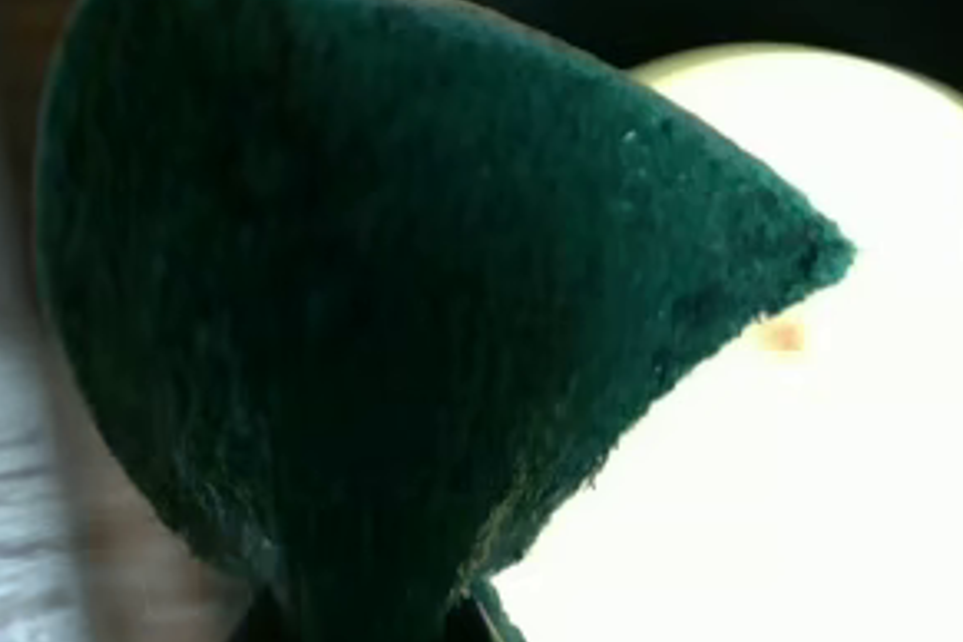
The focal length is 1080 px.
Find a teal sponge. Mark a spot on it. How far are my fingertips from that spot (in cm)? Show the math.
Where the fingertips would meet: at (352, 641), depth: about 9.5 cm
Teal sponge: at (355, 292), depth: about 8.1 cm
Ahead = object depth - fingertip depth = 8.1 - 9.5 = -1.4 cm
Right of the fingertips: about 0.0 cm
Down from the fingertips: about -3.1 cm
Straight-line distance = sqrt(ahead^2 + right^2 + down^2) = sqrt((-1.4)^2 + 0.0^2 + (-3.1)^2) = 3.4 cm
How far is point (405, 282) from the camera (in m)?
0.081
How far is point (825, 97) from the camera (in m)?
0.255
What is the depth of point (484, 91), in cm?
8.1
